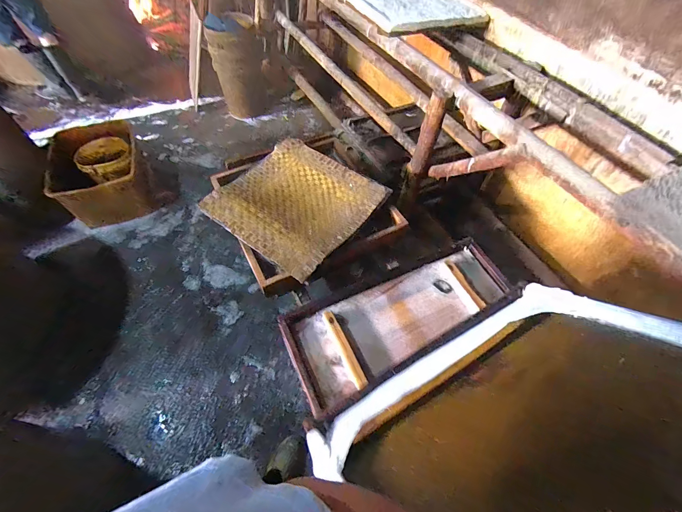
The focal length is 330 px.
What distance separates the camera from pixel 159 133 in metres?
2.35

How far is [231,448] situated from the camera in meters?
1.19

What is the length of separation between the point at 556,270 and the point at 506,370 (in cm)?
123.6

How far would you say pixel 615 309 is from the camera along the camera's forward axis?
579 millimetres

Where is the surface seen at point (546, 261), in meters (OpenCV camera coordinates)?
(0.972, 0.024, 1.551)

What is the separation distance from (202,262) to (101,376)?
0.64 metres

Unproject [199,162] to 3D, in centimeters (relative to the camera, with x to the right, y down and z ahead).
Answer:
(-94.0, -62.1, 219.0)

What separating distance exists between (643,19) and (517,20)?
1.541 feet

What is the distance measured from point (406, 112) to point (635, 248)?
1.35 metres

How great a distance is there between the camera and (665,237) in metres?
0.70

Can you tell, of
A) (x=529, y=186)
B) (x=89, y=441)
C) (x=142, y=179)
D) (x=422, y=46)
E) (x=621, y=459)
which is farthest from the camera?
(x=142, y=179)

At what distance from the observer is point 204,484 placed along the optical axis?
0.841 ft

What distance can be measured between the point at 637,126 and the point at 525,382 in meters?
1.09

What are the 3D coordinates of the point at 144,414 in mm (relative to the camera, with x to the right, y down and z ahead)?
(-768, 618, 1281)

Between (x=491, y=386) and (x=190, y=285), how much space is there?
4.809 ft

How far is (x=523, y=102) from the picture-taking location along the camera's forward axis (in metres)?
1.34

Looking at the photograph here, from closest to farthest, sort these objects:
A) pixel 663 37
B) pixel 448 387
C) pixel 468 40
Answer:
pixel 448 387
pixel 663 37
pixel 468 40

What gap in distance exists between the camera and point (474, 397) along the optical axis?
51.2 cm

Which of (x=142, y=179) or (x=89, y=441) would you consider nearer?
(x=89, y=441)

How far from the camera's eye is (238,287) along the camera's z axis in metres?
1.65

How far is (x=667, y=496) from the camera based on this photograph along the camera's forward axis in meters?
0.35

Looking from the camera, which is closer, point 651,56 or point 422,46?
point 651,56

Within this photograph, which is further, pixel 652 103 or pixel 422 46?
pixel 422 46
